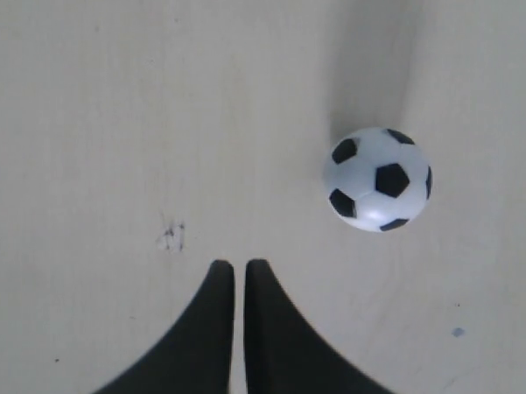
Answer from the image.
To place a caption next to the ball inside the gap between the ball and the gripper, should it sit to the right or left of the ball?
Answer:
left
Suppose someone pokes the ball so it slides left in the picture; does it go toward the centre or away from the centre of the frame?
Answer:
toward the centre
